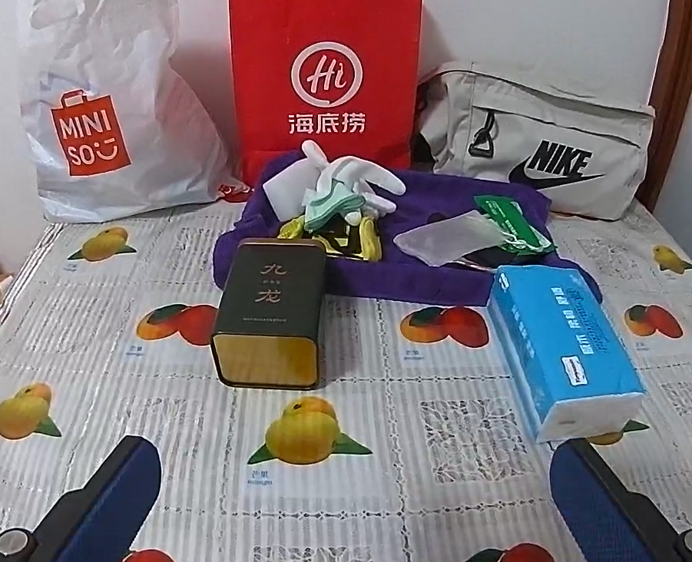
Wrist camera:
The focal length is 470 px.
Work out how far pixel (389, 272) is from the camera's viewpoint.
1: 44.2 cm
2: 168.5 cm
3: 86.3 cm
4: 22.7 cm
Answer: 1
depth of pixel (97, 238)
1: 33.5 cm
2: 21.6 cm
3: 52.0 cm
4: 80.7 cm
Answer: 3
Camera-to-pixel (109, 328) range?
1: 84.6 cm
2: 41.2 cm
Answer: 2
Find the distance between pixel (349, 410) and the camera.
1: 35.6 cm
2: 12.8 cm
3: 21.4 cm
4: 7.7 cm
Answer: 1
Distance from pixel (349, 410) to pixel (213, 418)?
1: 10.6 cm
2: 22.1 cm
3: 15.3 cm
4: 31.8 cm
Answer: 1
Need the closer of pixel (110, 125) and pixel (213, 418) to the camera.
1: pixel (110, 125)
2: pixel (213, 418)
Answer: 2
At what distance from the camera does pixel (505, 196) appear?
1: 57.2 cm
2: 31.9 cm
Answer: 1
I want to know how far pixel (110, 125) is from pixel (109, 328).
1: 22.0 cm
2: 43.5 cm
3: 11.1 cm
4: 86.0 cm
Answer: 1
